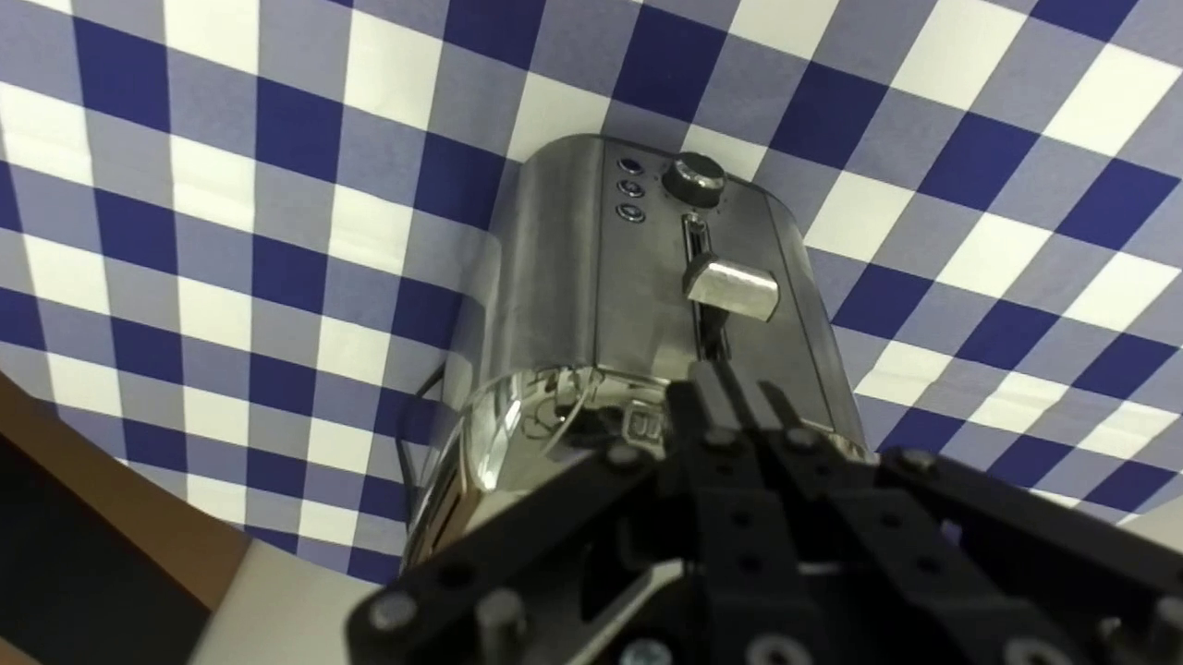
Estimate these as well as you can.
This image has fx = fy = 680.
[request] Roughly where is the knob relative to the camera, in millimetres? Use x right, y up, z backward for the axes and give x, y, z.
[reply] (42, 63, -276)
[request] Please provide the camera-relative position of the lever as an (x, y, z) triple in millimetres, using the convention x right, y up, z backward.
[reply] (43, 14, -207)
